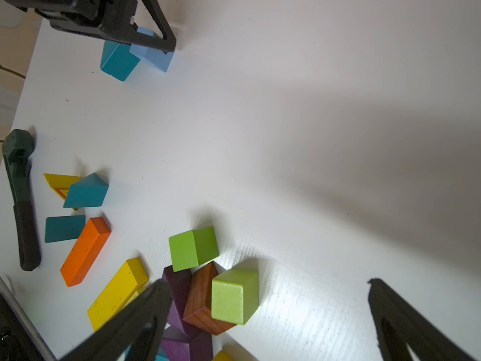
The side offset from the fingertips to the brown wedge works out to 55mm to the left.
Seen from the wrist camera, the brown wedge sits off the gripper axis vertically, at 79mm down.
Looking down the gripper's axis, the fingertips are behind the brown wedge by 53mm.
